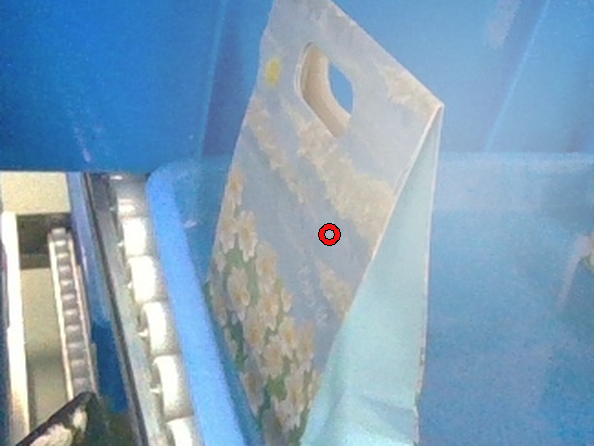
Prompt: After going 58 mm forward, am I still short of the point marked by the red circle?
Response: yes

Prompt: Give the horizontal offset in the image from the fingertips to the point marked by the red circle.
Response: 16 mm left

